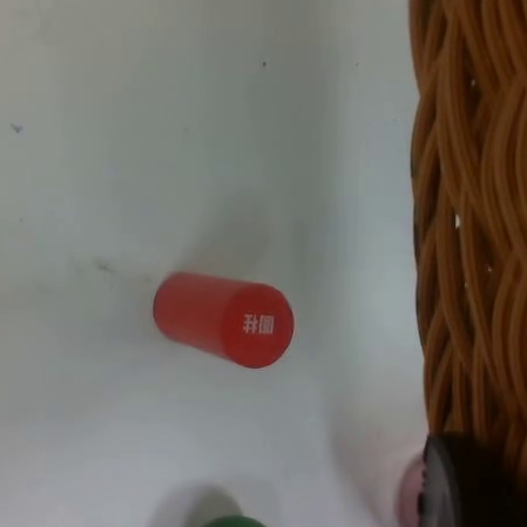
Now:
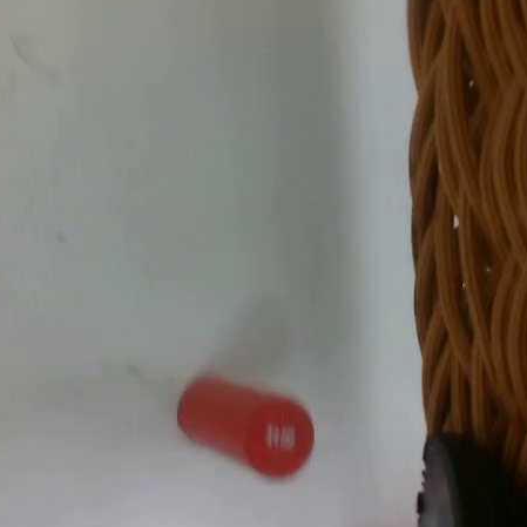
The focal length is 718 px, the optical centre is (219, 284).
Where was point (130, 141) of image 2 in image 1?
[83, 15]
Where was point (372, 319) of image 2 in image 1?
[353, 207]
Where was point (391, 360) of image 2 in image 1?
[373, 249]
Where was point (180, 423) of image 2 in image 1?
[155, 319]
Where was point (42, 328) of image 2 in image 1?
[1, 225]
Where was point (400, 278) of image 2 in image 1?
[382, 162]
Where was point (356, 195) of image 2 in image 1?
[333, 72]
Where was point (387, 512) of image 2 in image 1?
[370, 401]
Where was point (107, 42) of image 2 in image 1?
out of view
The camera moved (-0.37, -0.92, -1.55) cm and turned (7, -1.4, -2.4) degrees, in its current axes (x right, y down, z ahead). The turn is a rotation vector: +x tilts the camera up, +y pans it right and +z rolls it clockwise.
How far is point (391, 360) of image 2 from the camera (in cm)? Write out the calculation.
In image 1: (373, 249)
Lens distortion: small
With the camera's turn undone = (373, 249) rotated by (-7, 1.4, 2.4) degrees = (391, 344)
Shift in y = 344 − 360 = -16 px
Pixels from centre = 344 − 284 = 60 px
Depth = (focal length × move down − pixels from centre × move ahead) / shift = (718 × (-0.92) − 60 × (-1.55)) / (-16) = (-660.56 − (-93)) / (-16) = -567.56 / (-16) = 35.5 cm
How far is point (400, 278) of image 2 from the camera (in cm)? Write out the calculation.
In image 1: (382, 162)
Lens distortion: small
With the camera's turn undone = (382, 162) rotated by (-7, 1.4, 2.4) degrees = (402, 258)
Shift in y = 258 − 278 = -20 px
Pixels from centre = 258 − 284 = -26 px
Depth = (focal length × move down − pixels from centre × move ahead) / shift = (718 × (-0.92) − (-26) × (-1.55)) / (-20) = (-660.56 − 40.3) / (-20) = -700.86 / (-20) = 35.0 cm
